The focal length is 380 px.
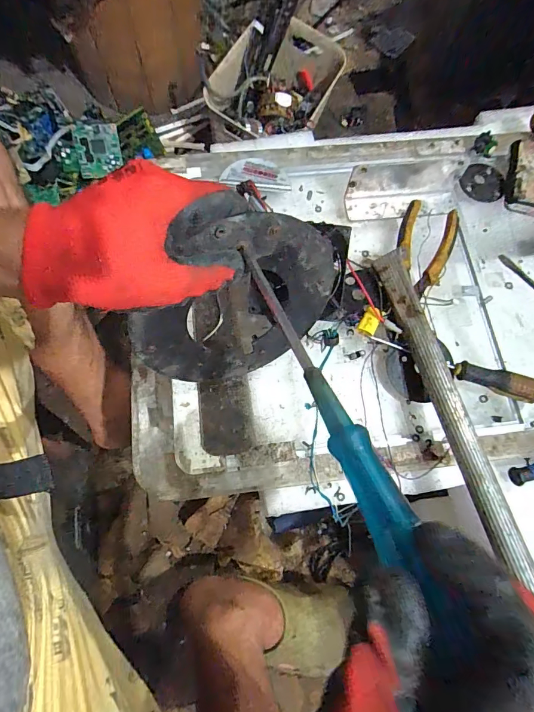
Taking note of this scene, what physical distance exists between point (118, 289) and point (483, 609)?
222 millimetres

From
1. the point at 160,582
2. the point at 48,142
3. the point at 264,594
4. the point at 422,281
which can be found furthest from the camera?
the point at 48,142

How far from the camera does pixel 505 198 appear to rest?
0.461m

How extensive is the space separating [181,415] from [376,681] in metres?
0.275

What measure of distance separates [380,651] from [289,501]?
0.235 metres

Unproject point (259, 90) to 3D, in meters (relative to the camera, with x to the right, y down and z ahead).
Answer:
(-0.015, -0.529, 0.759)

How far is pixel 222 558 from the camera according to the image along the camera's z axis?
580mm

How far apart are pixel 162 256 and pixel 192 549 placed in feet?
1.716

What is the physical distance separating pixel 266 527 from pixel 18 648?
1.451 feet

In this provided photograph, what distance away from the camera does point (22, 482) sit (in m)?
0.246

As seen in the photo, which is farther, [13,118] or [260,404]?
[13,118]

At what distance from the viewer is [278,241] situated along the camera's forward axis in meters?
0.277

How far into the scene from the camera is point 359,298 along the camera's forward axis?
0.417 metres

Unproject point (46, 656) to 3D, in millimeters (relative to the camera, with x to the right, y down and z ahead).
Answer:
(-149, 203, 258)

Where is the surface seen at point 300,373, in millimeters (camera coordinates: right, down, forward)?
(35, 18, 391)

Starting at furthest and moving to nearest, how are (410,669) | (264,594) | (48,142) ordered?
(48,142) → (264,594) → (410,669)

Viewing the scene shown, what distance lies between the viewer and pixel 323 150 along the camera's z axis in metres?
0.480

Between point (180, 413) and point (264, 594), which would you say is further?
point (264, 594)

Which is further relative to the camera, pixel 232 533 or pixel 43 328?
pixel 232 533

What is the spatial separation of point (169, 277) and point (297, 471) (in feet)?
0.737

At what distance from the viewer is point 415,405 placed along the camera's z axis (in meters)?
0.381

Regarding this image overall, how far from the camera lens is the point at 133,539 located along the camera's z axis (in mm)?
594

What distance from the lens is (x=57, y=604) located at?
0.933ft
